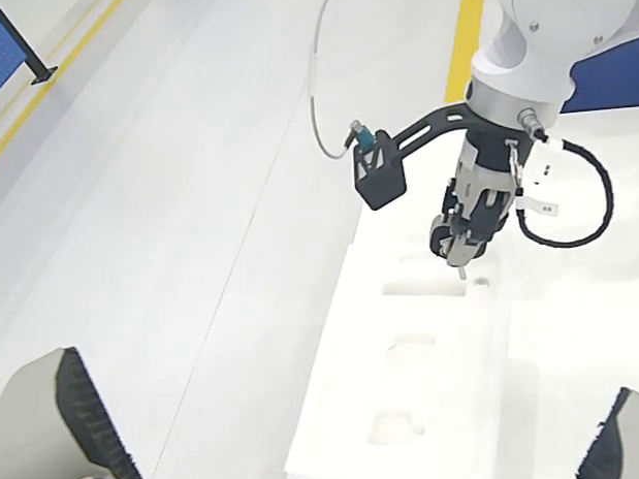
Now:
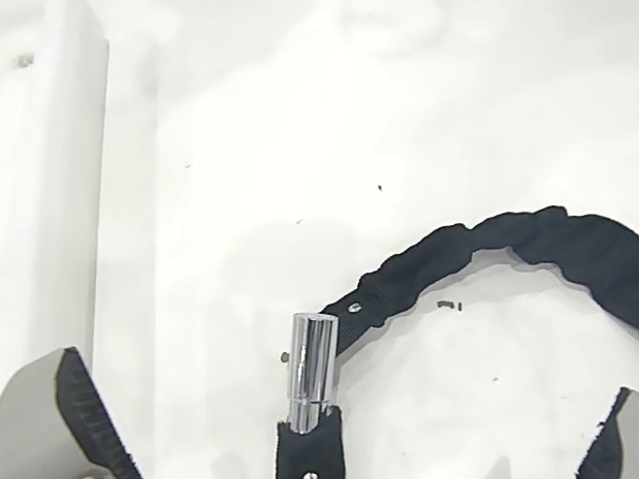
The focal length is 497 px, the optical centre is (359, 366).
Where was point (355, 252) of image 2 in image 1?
out of view
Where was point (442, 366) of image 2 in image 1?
out of view
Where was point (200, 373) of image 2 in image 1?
[562, 468]
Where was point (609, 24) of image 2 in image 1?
out of view
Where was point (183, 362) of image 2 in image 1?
[553, 460]
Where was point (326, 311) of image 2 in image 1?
out of view
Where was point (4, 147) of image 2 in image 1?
[474, 328]
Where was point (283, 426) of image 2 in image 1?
out of view
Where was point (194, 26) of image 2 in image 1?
[565, 268]
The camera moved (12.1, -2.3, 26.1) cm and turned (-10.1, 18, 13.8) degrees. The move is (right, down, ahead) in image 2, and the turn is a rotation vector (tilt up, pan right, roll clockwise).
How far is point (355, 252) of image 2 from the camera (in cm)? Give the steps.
In image 1: out of view, so can't triangulate
Depth by eye ≈ 25.0 cm
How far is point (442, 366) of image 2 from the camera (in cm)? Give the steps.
In image 1: out of view, so can't triangulate
Depth by eye ≈ 22.7 cm
